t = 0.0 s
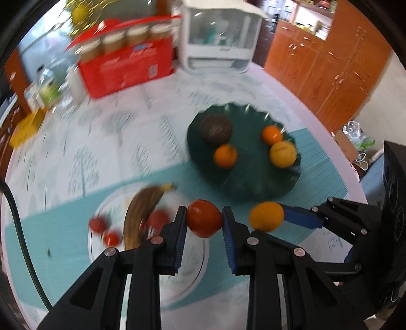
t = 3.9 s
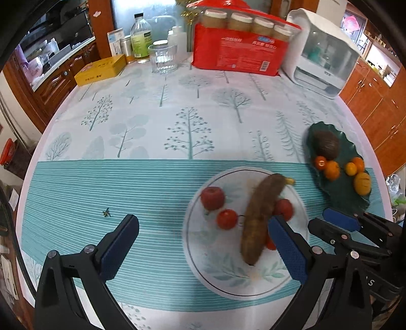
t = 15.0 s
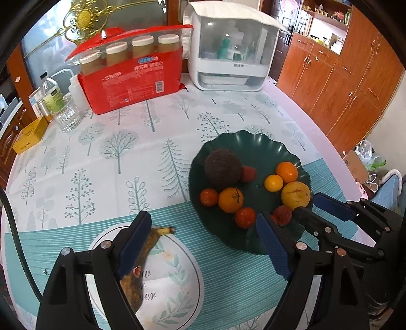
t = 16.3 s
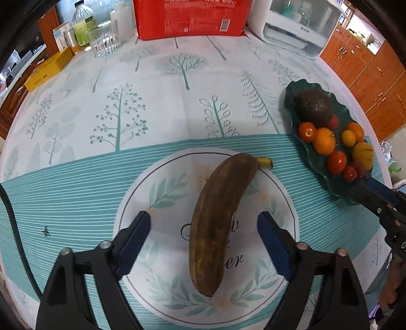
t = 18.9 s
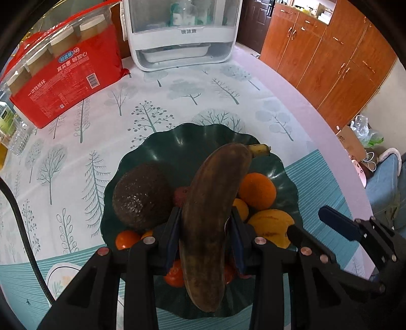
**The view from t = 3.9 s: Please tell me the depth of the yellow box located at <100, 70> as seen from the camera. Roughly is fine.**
approximately 34 cm

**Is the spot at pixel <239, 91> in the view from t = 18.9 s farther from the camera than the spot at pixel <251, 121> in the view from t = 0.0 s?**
no

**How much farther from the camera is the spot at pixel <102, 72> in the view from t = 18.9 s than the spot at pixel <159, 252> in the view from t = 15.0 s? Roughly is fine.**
3 cm

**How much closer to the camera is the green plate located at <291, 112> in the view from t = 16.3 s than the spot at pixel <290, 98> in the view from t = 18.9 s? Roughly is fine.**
13 cm

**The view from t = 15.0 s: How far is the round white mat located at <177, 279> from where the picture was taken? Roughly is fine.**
approximately 19 cm

